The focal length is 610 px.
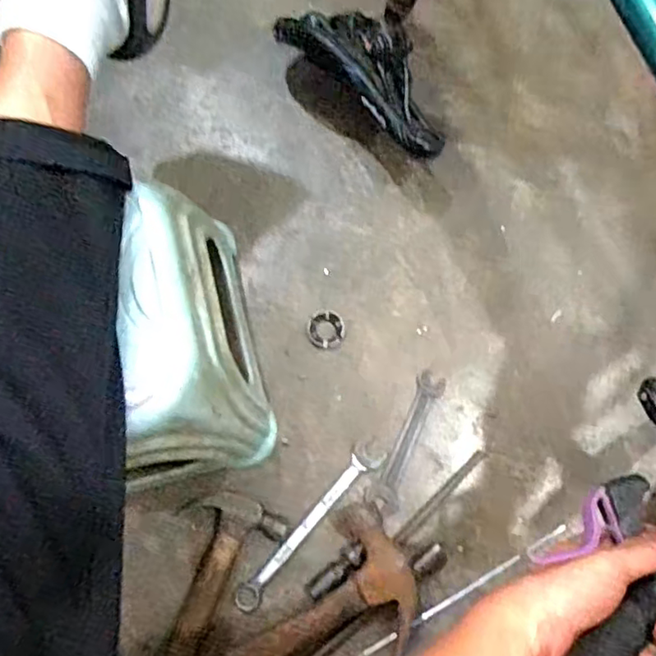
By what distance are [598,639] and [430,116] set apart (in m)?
0.58

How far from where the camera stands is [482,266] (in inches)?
27.72

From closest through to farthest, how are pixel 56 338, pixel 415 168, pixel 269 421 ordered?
pixel 56 338
pixel 269 421
pixel 415 168

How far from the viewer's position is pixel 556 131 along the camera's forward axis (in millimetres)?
740

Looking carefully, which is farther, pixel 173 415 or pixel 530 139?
pixel 530 139

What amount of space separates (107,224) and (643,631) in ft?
1.54

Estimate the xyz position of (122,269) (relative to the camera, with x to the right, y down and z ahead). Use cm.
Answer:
(-15.5, -4.4, 45.7)

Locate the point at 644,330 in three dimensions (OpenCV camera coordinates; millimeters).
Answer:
(360, 2, 691)

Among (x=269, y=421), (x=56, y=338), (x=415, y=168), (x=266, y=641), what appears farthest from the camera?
(x=415, y=168)

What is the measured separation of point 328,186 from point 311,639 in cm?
48.9

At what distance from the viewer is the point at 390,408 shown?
662 millimetres

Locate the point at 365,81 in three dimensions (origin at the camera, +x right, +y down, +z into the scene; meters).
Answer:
(0.041, -0.267, 0.661)

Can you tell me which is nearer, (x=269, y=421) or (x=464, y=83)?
(x=269, y=421)

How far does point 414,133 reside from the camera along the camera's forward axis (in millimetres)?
638

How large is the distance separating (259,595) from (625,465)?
408 millimetres

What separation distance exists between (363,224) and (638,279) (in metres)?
0.32

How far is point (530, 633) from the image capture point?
0.40 meters

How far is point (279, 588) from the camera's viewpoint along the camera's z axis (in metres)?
0.61

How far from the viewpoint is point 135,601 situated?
603 mm

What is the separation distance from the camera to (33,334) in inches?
15.94

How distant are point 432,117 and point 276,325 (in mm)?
319

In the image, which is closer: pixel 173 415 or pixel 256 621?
pixel 173 415

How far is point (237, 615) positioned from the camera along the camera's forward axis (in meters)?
0.60
